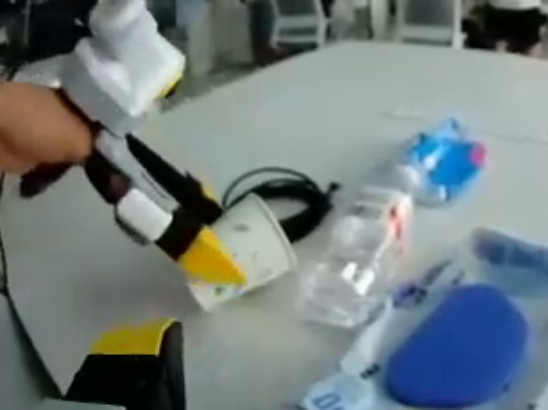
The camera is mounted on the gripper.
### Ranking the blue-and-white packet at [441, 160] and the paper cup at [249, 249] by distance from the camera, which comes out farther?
blue-and-white packet

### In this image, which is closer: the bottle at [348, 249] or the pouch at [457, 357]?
pouch

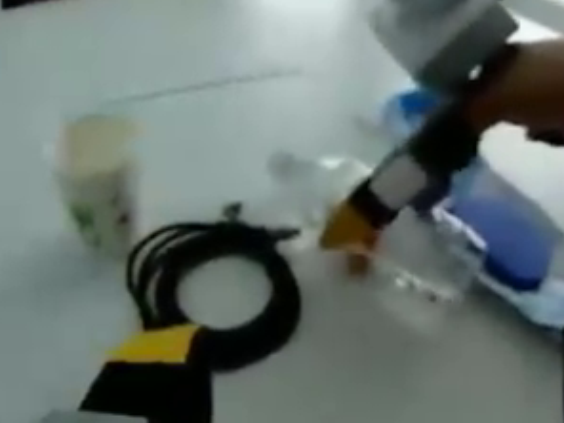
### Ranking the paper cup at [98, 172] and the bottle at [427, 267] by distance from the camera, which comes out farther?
bottle

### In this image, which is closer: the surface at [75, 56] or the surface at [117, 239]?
surface at [117, 239]

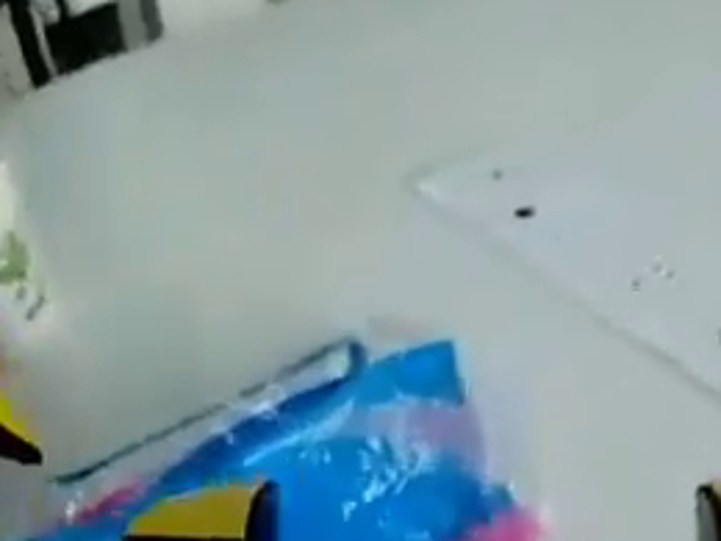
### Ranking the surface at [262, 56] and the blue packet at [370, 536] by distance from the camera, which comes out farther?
surface at [262, 56]

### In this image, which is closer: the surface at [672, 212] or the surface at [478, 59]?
surface at [672, 212]

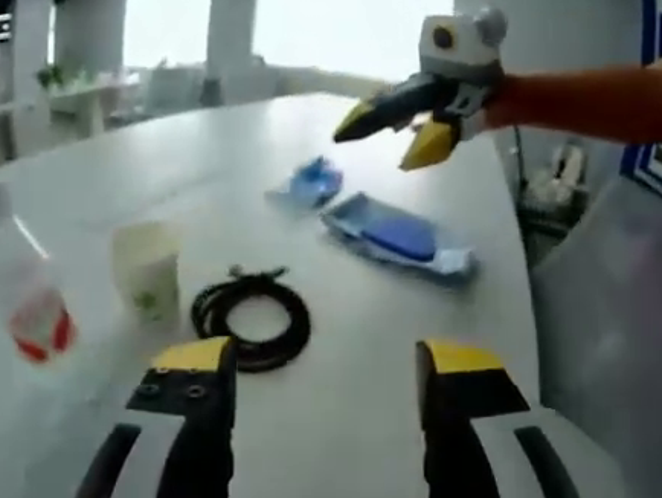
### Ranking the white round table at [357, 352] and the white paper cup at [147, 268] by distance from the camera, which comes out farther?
white round table

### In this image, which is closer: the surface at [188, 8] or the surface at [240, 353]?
surface at [240, 353]

